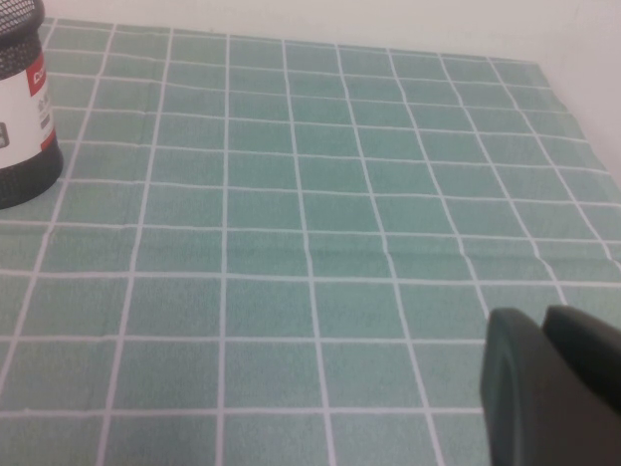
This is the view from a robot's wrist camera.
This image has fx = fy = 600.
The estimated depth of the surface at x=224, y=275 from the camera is 0.38 m.
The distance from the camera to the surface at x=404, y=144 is 0.53 m.
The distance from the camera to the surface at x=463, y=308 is 0.39 m.
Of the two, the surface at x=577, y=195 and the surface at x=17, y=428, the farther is the surface at x=577, y=195.
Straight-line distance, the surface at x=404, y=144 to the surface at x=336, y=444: 0.30 m.
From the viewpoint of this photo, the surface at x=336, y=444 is 0.31 m away.
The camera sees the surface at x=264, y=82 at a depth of 0.58 m.
